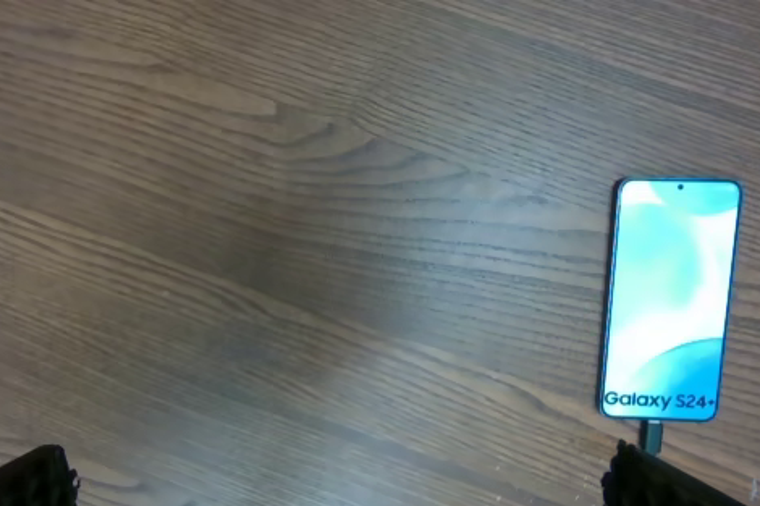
Measured from the camera, the phone is 33.0cm away.
The actual length of the phone is close to 15.7cm.
The phone measures 7.6cm across.
